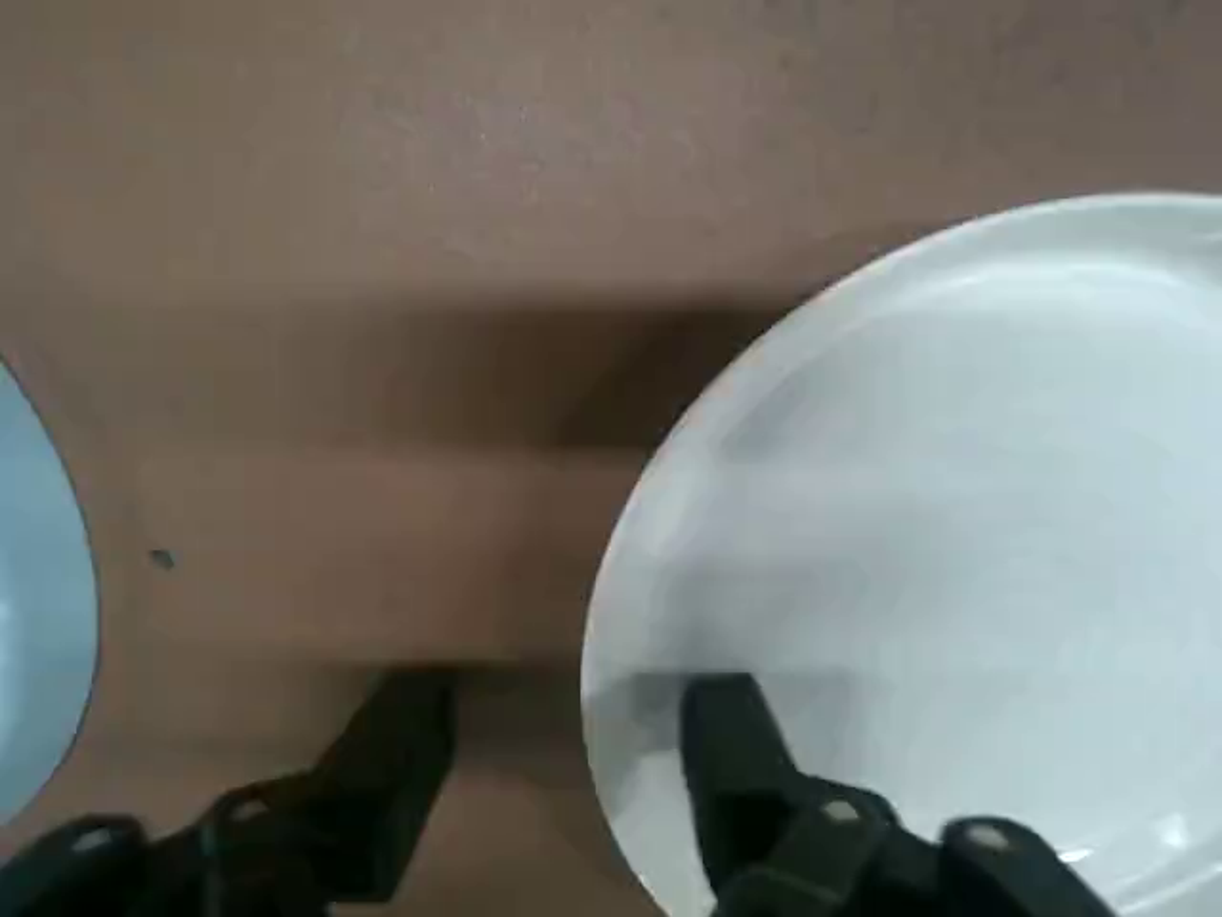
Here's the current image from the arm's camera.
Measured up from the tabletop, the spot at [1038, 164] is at 0.0 cm.
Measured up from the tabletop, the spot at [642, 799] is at 1.6 cm.
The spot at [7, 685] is 1.9 cm above the tabletop.
